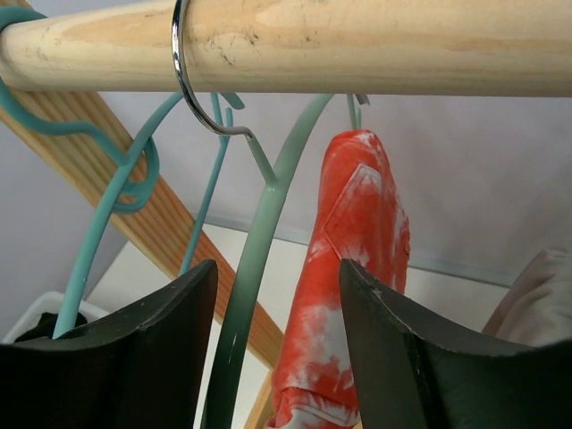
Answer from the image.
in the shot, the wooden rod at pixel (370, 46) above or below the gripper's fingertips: above
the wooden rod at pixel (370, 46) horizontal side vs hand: right
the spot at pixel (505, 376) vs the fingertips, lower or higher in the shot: lower
